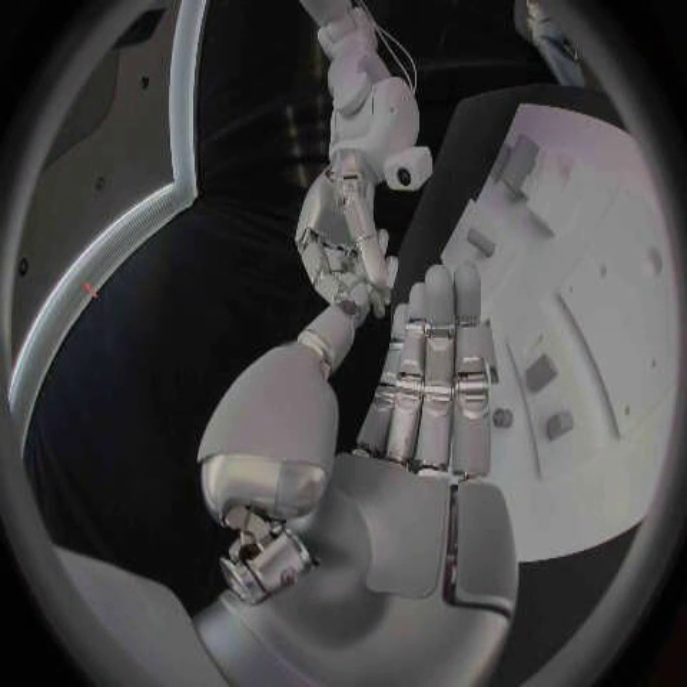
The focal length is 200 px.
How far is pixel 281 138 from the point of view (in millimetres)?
1009

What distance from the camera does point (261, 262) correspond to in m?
1.10

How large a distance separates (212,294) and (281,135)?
0.97 meters

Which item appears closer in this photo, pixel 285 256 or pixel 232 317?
pixel 232 317

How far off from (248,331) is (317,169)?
0.97 meters

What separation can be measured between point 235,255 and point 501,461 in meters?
1.39

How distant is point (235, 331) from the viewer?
857 millimetres

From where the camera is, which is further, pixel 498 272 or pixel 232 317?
pixel 232 317

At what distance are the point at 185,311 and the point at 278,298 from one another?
0.52m

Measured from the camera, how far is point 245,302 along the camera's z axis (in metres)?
0.94

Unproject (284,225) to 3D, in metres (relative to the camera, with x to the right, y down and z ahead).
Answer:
(-0.467, -0.718, 1.331)

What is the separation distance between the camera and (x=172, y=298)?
83.2 cm

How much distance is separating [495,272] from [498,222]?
0.07 m

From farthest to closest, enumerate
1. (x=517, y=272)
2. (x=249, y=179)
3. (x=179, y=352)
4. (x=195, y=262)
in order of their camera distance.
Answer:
(x=249, y=179)
(x=195, y=262)
(x=179, y=352)
(x=517, y=272)

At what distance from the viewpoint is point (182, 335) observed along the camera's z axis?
76.4cm

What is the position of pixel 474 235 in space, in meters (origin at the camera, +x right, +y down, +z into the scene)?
(0.154, -0.104, 0.190)

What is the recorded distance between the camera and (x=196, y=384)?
69.4 centimetres

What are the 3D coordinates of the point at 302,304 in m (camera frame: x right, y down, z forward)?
(-0.234, -0.173, 1.032)

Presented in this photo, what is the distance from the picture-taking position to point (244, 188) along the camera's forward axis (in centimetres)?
126.8

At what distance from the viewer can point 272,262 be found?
112.4cm

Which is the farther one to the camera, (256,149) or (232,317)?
(256,149)

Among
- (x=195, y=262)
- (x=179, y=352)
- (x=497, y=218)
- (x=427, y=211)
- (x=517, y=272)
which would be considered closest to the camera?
(x=517, y=272)

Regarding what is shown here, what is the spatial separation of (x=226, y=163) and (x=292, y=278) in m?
1.08
